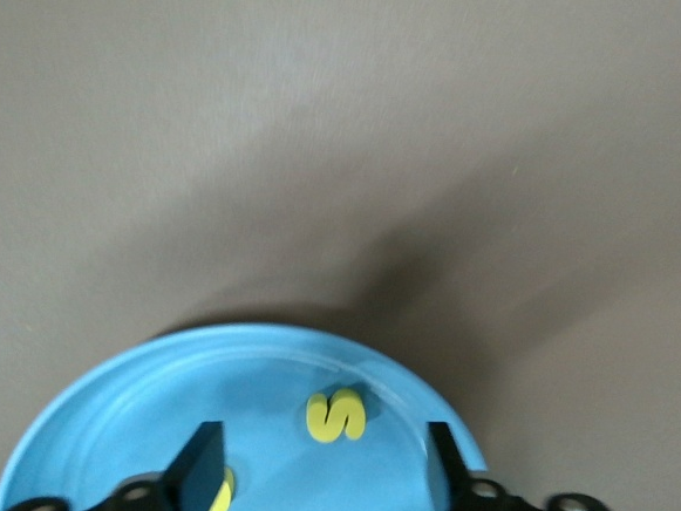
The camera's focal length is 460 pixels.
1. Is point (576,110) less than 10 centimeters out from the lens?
No
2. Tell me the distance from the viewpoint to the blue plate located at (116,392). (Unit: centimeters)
The camera is 17.3 centimeters from the blue plate located at (116,392).
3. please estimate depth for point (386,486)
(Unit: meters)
The depth is 0.197 meters.
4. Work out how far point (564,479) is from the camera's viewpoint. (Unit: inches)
8.3 inches.
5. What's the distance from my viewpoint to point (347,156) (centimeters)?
Roughly 17.6 centimeters.
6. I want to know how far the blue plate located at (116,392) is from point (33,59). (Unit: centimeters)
~12.3 centimeters
